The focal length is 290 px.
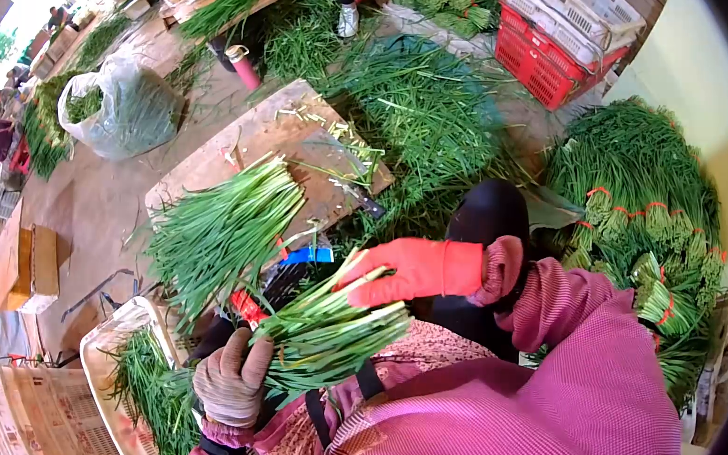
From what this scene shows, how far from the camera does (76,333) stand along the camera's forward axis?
2.955 feet

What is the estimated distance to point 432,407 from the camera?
0.835ft

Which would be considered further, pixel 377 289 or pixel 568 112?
pixel 568 112

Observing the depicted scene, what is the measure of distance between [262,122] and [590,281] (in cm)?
79.9

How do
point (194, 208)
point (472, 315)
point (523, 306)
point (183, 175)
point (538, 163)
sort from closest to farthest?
1. point (523, 306)
2. point (472, 315)
3. point (194, 208)
4. point (183, 175)
5. point (538, 163)

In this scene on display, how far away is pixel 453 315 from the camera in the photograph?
453 mm

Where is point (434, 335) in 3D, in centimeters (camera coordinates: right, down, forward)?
(12.4, 18.3, 46.2)

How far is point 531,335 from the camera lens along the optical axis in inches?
10.46

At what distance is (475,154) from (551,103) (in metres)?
0.539

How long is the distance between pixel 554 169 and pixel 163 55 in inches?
96.96

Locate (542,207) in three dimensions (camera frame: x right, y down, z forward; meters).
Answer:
(0.609, -0.068, 0.839)

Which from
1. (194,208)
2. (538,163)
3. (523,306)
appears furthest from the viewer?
(538,163)

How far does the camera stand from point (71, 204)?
1.164m

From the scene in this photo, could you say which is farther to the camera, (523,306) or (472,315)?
(472,315)

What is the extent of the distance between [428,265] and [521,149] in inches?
38.05

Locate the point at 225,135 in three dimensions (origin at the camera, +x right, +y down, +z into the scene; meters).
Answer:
(-0.389, -0.266, 0.721)

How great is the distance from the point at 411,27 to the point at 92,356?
6.376 ft

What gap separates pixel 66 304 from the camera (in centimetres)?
95.9

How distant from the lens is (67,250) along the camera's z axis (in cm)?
106.6

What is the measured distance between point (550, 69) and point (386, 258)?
1116mm

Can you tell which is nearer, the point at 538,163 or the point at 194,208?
the point at 194,208

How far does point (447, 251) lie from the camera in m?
0.286

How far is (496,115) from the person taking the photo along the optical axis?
3.365 feet
